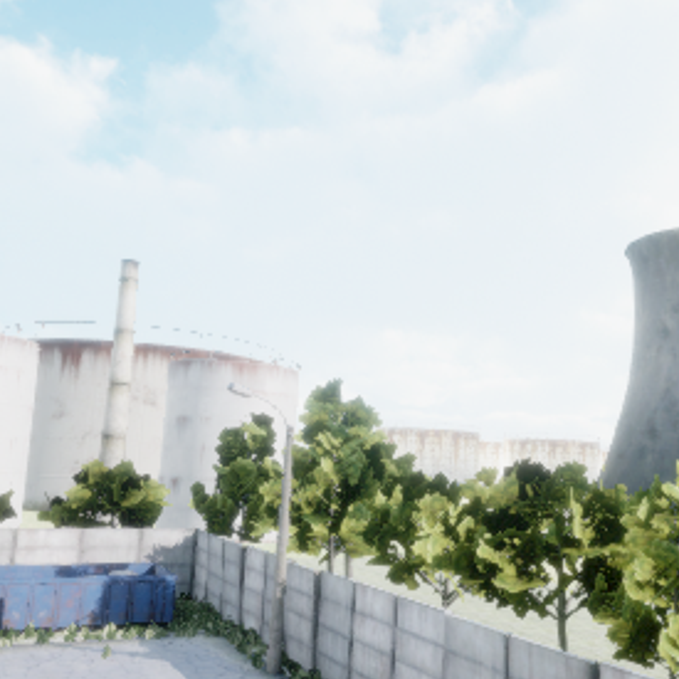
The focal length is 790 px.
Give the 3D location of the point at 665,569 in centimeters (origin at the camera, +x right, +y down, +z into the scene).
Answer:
(864, 613, 1966)

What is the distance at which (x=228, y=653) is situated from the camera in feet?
103

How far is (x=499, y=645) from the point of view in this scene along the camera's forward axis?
1823cm

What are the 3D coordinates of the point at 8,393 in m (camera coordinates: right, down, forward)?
(-27.47, 5.03, 70.42)

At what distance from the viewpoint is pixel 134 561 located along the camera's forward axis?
140ft

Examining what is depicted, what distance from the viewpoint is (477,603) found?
4488 centimetres

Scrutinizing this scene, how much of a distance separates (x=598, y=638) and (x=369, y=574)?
23.1 metres

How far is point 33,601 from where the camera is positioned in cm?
3398

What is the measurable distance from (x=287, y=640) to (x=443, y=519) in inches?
341

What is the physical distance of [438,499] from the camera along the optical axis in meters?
27.4

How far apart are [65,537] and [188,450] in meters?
35.2

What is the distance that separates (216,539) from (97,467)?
9887 mm

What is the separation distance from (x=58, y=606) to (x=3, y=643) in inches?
118

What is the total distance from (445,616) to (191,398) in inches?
2338

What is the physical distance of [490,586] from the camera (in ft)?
83.8

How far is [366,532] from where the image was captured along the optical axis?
29073 millimetres

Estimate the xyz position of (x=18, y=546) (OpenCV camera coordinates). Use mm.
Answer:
(-15543, 10474, 40549)

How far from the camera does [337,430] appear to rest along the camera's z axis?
34.1 meters
